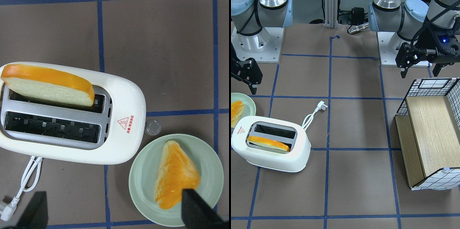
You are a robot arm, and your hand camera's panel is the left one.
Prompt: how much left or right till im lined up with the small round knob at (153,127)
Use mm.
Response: Something like 71mm to the right.

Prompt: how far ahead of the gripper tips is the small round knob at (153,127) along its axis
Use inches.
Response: 6.6in in the pointing direction.

